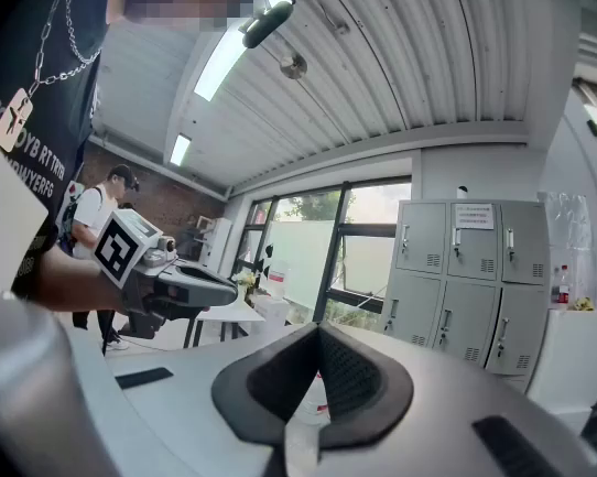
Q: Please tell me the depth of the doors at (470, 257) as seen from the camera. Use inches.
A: 23.1 in
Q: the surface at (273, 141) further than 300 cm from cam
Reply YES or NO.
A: NO
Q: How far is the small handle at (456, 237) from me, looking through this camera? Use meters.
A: 0.665 m
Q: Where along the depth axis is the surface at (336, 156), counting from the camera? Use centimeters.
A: 199.6 cm
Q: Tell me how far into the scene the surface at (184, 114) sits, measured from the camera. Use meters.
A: 1.936 m
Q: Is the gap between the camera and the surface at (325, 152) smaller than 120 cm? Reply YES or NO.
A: NO
